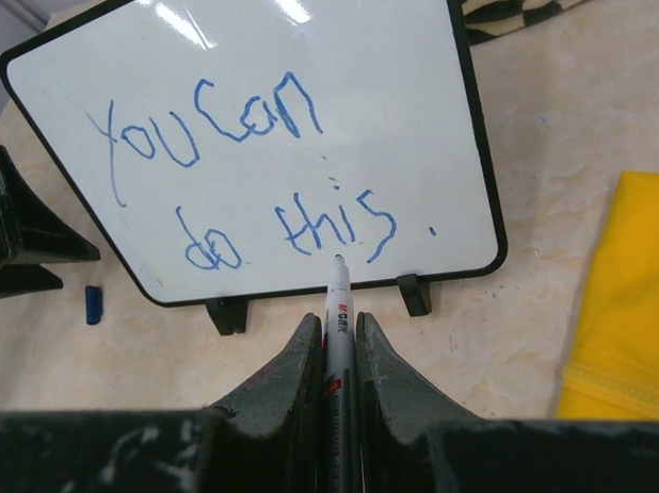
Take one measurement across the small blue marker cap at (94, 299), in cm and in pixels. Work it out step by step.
Physical span ≈ 3.8 cm
Endpoints: (94, 286), (94, 324)
Apparent span = 324 − 286 = 38 px
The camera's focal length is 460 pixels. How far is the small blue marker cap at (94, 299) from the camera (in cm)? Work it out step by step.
Depth = focal length × physical span ÷ apparent span = 460 × 3.8 ÷ 38 = 46.0 cm
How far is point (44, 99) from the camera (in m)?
0.304
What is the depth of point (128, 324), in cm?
43.0
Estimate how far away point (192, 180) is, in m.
0.307
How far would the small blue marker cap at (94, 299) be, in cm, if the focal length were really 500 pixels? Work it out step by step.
Depth = focal length × physical span ÷ apparent span = 500 × 3.8 ÷ 38 = 50.0 cm
